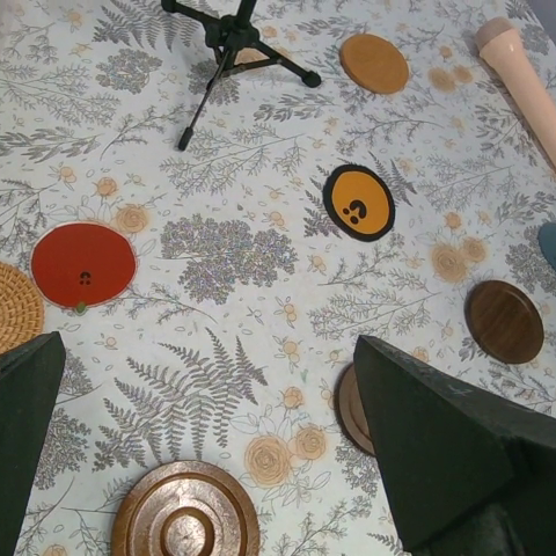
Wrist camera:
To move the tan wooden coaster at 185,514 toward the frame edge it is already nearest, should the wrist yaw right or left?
Right
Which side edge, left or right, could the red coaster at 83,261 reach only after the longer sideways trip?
Right
